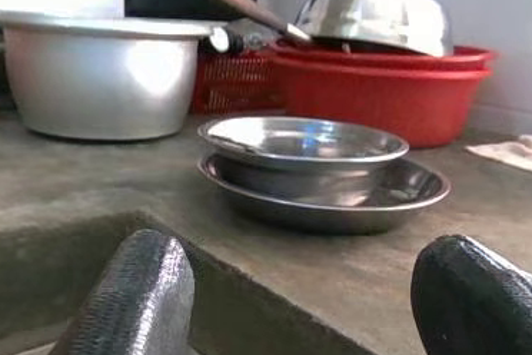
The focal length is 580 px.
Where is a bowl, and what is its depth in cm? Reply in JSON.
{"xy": [356, 12], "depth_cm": 66.3}
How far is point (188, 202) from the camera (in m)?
0.446
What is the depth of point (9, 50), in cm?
59.7
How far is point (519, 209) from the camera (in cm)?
48.2
